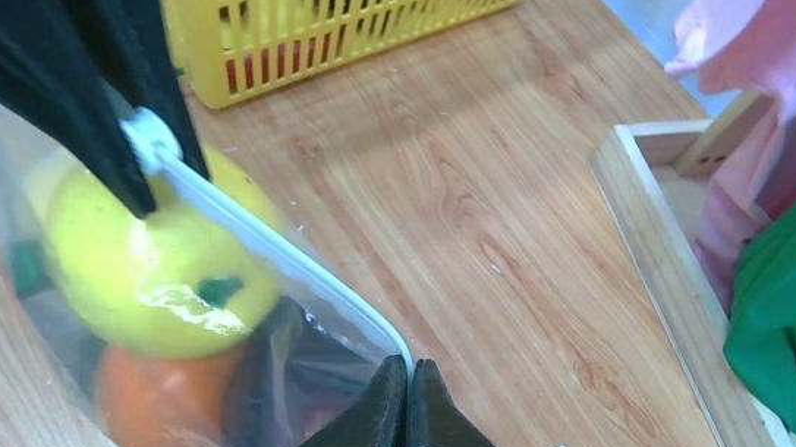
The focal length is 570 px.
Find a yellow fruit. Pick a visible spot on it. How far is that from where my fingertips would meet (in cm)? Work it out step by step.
Where the fingertips would meet: at (412, 373), depth ≈ 14.9 cm
Yellow fruit: at (163, 283), depth ≈ 17.4 cm
Forward = object depth − fingertip depth = 17.4 − 14.9 = 2.5 cm
Right of the fingertips ≈ -7.7 cm
Down from the fingertips ≈ -2.4 cm
Total distance = √(forward² + right² + down²) = √(2.5² + (-7.7)² + (-2.4)²) = 8.4 cm
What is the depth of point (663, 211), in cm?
47.3
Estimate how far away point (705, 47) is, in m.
0.320
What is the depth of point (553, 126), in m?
0.562
